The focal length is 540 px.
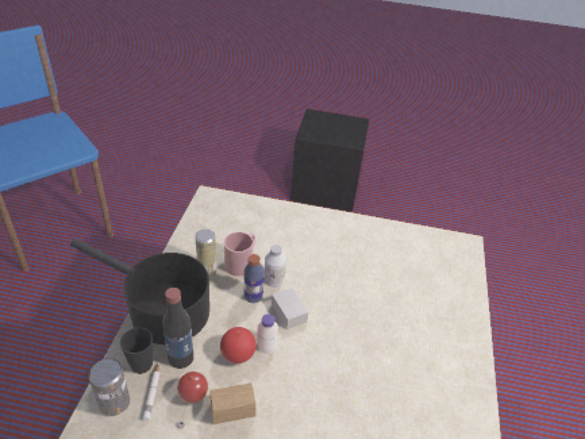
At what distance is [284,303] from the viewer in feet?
4.474

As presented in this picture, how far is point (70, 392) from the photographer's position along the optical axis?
1.919 metres

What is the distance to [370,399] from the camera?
1222mm

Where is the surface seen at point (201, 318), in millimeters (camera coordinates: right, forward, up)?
(-219, 1309, -239)

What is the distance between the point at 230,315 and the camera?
1374mm

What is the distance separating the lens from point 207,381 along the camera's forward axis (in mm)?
1189

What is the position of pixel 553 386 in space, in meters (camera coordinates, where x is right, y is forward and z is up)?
(0.992, 2.053, -0.639)

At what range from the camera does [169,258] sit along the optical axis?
137.7cm

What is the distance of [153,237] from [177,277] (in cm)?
116.1

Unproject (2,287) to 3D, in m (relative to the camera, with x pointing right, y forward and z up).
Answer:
(-1.205, 2.253, -0.282)

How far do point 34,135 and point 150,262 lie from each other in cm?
126.2

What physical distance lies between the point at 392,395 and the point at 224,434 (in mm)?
385

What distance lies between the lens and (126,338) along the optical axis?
1.210m

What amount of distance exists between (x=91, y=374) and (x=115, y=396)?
0.226 ft

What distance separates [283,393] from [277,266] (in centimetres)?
32.6

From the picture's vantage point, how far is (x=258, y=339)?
4.187 feet

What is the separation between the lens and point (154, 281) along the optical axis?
140.8 cm
